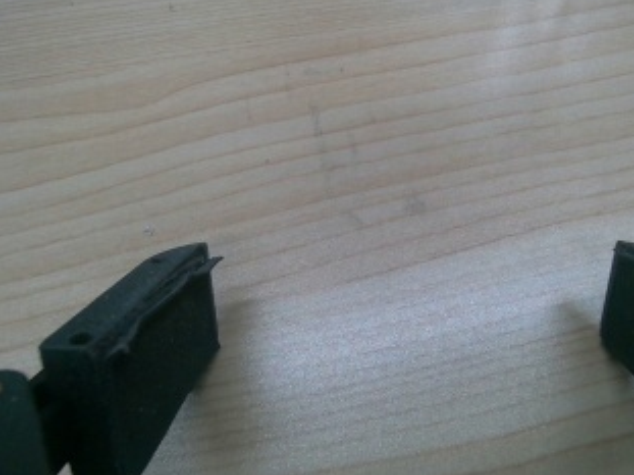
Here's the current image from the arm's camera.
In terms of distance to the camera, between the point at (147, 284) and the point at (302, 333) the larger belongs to the point at (302, 333).
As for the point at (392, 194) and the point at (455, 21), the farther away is the point at (455, 21).
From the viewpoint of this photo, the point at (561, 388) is 9.4 cm away.
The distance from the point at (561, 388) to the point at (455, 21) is 12.0 cm.
